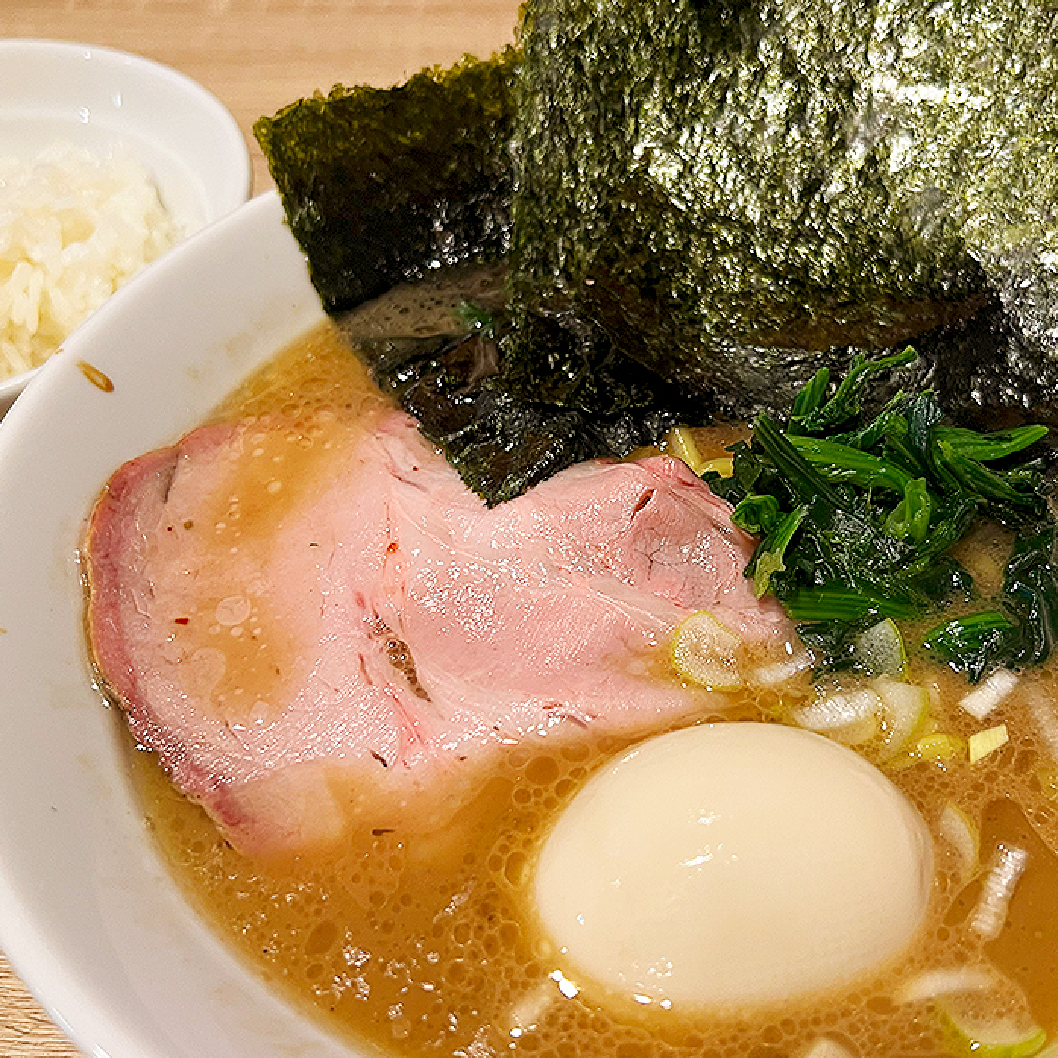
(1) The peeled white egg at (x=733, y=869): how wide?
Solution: 0.037 m
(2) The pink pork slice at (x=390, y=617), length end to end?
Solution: 0.103 m
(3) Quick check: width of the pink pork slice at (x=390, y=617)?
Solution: 0.062 m
